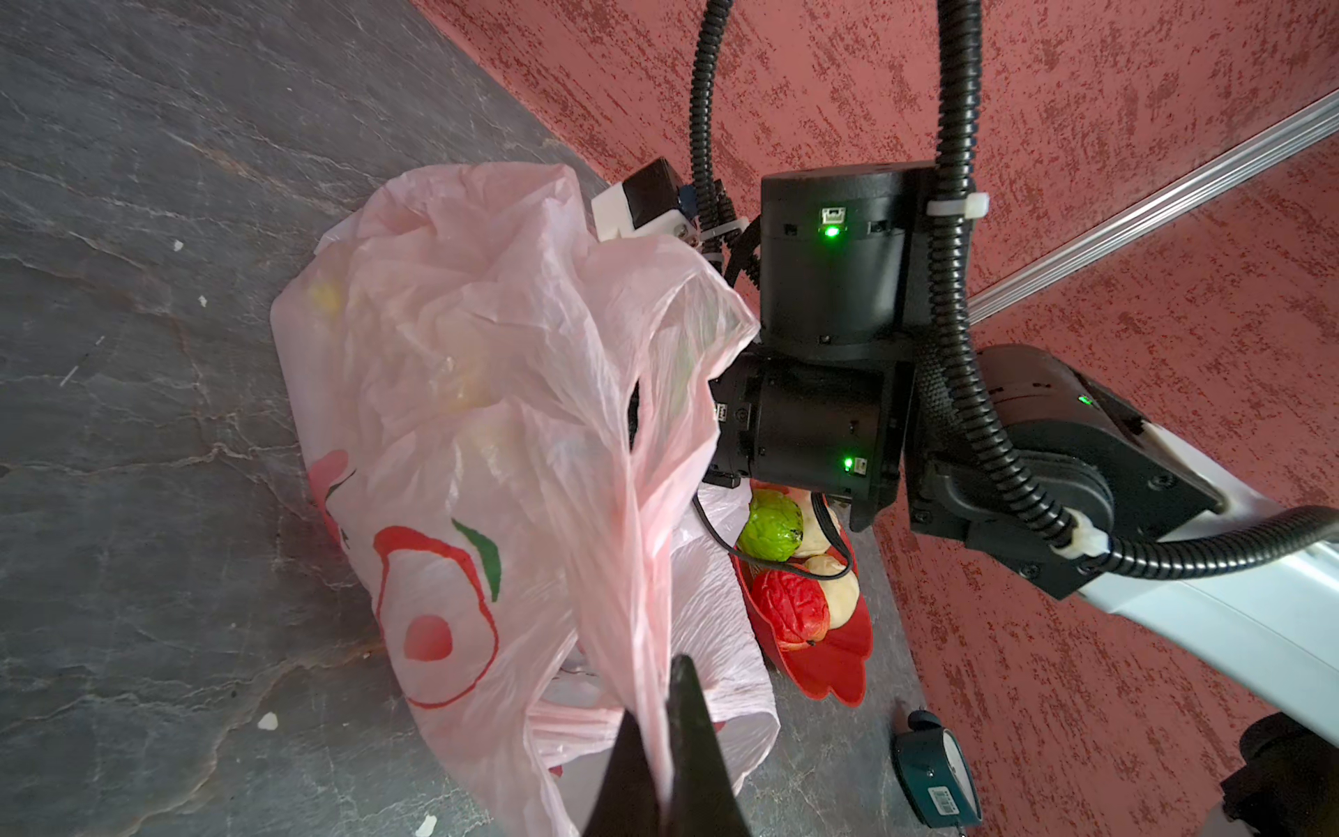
1. Tell me how wide the red fruit at (788, 597) is. (in inches) Just the number.
2.3
2. Camera-to-green fruit at (774, 530) range (inches)? Just the number.
17.6
